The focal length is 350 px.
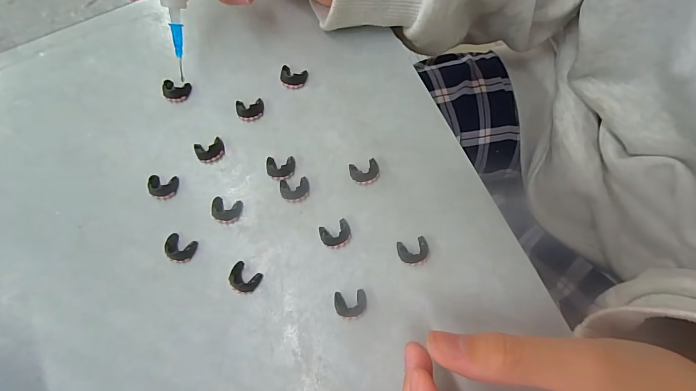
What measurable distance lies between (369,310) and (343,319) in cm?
1.4

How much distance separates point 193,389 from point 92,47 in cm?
22.1

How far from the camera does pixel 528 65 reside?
1.133ft

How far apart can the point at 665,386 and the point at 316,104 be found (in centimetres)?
19.9

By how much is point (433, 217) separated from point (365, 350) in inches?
3.05

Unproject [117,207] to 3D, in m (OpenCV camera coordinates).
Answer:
(-0.130, 0.007, 0.200)

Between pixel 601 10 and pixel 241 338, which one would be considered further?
pixel 601 10

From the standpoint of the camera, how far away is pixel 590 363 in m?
0.122

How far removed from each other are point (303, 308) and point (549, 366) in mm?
110

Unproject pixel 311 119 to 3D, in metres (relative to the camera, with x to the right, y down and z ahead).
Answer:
(-0.022, -0.046, 0.212)

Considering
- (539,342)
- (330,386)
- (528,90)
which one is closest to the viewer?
(539,342)

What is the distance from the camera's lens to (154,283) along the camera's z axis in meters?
0.188

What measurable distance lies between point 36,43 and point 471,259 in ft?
1.000

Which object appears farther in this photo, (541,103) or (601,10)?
(541,103)

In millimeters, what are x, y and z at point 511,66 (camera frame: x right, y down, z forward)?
(161, -127, 348)

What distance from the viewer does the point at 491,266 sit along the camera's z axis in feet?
0.605

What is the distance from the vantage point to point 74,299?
187mm

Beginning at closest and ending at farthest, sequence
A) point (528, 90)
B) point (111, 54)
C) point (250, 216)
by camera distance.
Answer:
point (250, 216)
point (111, 54)
point (528, 90)

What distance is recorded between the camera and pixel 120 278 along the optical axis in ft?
0.620

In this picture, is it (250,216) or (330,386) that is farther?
(250,216)

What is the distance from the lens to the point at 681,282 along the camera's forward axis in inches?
7.13

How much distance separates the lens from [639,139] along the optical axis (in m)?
0.274

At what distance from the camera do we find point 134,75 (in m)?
0.225
